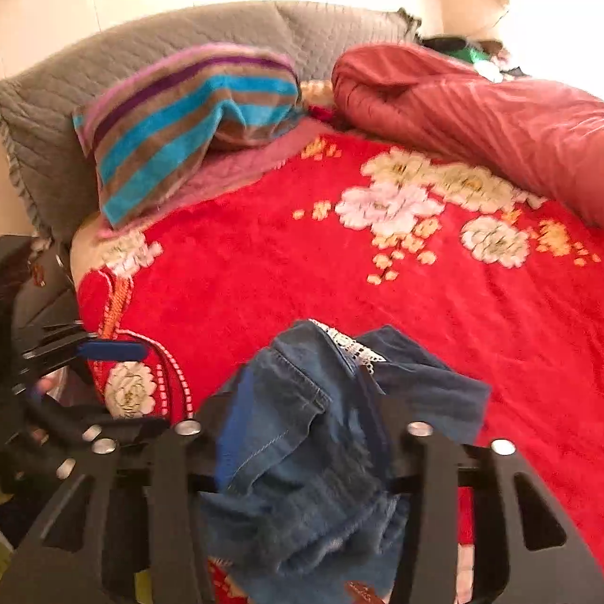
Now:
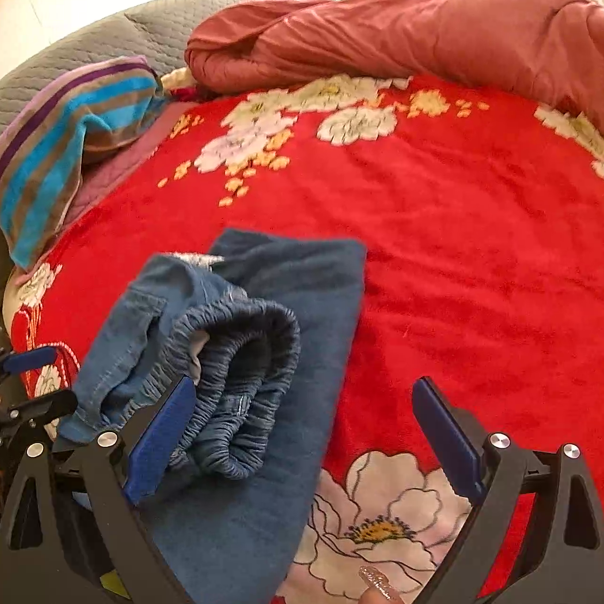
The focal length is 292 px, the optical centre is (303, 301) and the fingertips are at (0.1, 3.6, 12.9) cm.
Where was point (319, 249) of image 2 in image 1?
[464, 385]
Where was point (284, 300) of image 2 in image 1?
[427, 418]
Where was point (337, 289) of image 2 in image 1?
[467, 423]
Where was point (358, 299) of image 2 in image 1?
[477, 434]
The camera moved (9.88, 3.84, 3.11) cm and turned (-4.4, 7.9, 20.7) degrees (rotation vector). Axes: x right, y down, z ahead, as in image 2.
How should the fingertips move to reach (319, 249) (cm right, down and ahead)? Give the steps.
In image 1: (464, 385)
Lens distortion: too large to triangulate
Depth by eye ≈ 18.4 cm
Right of the camera = (x - centre x) · depth / focal length = (319 - 303) · 18.4 / 292 = 1.0 cm
Down from the camera = (y - centre y) · depth / focal length = (249 - 301) · 18.4 / 292 = -3.3 cm
From the fingertips = (right, down, depth) - fingertips = (1.0, -3.3, 18.4) - (0.1, 3.6, 12.9) = (0.9, -6.9, 5.5) cm
Between the fingers? no
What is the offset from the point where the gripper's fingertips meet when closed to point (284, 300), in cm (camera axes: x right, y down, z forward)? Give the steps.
In image 1: (427, 418)
Lens distortion: too large to triangulate
Depth by eye ≈ 17.8 cm
Right of the camera = (x - centre x) · depth / focal length = (284 - 303) · 17.8 / 292 = -1.2 cm
Down from the camera = (y - centre y) · depth / focal length = (300 - 301) · 17.8 / 292 = -0.1 cm
From the fingertips = (right, down, depth) - fingertips = (-1.2, -0.1, 17.8) - (0.1, 3.6, 12.9) = (-1.3, -3.7, 4.9) cm
Between the fingers? no
